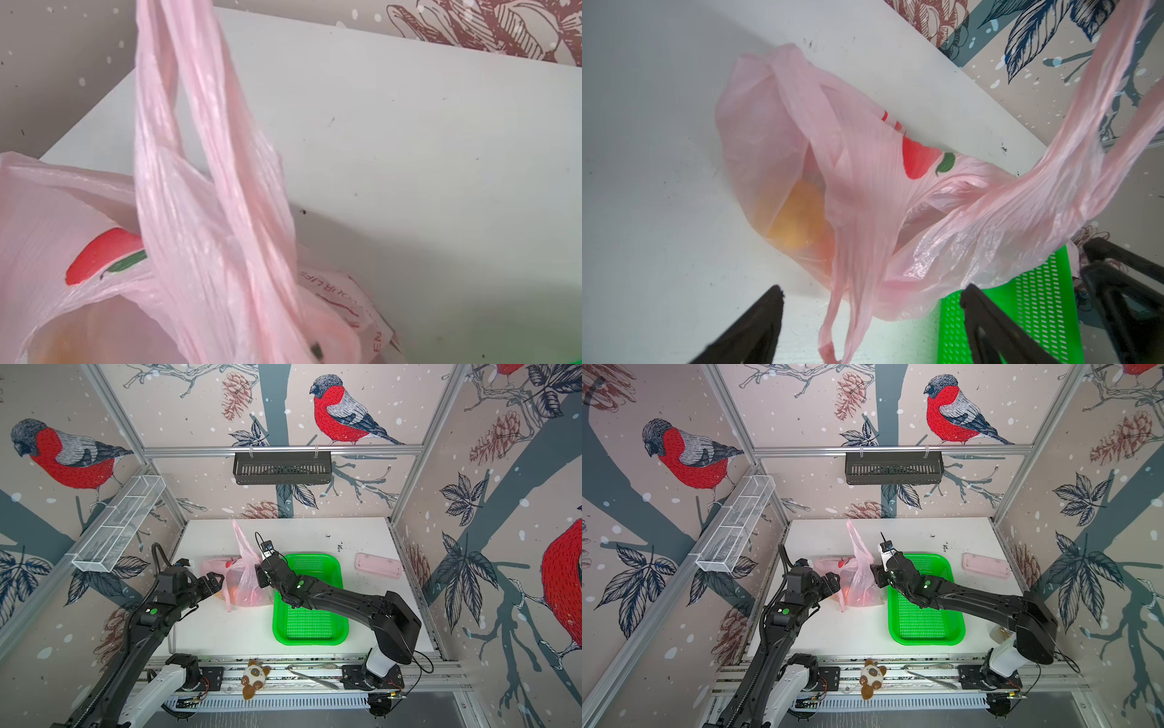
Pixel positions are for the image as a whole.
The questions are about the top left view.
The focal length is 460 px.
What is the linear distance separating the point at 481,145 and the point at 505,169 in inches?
1.35

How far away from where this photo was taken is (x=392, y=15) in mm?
561

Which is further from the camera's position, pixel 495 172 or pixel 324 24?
pixel 324 24

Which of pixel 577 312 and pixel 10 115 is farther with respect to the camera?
pixel 10 115

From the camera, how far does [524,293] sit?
323 millimetres

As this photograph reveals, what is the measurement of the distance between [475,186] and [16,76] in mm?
532

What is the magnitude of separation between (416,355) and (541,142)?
225 millimetres

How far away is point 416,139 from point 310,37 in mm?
217

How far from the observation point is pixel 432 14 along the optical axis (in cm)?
53.3

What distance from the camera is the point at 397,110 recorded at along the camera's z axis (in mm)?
474

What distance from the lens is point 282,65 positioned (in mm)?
562

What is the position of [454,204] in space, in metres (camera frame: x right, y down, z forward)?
(0.140, 0.019, 0.385)

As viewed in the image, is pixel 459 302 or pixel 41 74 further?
pixel 41 74

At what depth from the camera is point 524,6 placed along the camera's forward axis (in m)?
0.474

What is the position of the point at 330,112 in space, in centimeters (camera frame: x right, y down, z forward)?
(4.3, -6.7, 49.2)

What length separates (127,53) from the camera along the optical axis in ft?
2.278

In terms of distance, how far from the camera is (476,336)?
310mm
